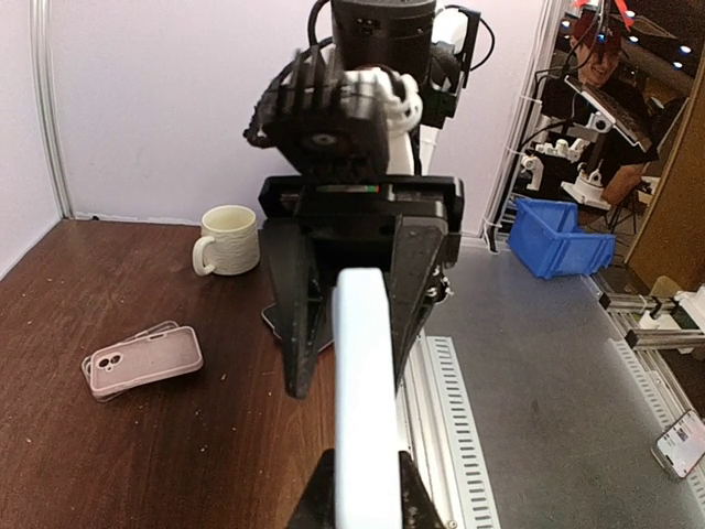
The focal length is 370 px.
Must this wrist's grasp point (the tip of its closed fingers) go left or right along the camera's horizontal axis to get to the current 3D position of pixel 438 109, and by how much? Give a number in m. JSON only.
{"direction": "right", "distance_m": 0.054}

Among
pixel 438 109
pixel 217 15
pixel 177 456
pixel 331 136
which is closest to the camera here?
pixel 331 136

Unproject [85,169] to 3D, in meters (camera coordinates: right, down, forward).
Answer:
(-0.640, -0.246, 0.670)

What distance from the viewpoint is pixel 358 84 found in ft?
0.310

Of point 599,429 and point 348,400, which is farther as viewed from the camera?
point 599,429

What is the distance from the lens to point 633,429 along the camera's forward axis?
417mm

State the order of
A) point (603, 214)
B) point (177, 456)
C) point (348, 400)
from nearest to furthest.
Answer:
point (348, 400) → point (177, 456) → point (603, 214)

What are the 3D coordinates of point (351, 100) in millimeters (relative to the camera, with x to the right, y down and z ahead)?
(-3, -48, 95)

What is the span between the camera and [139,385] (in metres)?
0.379

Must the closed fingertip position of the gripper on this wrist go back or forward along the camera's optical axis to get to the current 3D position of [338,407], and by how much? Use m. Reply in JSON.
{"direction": "back", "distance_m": 0.022}

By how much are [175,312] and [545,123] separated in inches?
29.85

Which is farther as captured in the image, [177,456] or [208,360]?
[208,360]

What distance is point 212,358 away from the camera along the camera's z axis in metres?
0.450

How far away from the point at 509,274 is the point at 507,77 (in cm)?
39.2

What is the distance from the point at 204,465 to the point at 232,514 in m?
0.063

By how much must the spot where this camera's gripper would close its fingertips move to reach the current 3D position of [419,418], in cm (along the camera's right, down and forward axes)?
(6.7, 11.8, 32.8)

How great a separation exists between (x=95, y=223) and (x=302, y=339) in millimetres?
781

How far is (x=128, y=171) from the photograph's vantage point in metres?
0.688

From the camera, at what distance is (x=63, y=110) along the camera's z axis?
58.2 centimetres

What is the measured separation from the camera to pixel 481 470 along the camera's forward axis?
1.207 ft

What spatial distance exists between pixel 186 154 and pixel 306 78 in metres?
0.710

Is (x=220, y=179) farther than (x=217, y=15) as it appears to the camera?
Yes

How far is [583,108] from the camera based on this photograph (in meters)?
0.680

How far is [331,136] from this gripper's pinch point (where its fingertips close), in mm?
100

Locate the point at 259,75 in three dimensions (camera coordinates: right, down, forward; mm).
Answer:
(-191, -370, 602)

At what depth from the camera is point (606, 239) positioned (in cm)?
68.3

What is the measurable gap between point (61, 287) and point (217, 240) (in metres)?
0.310
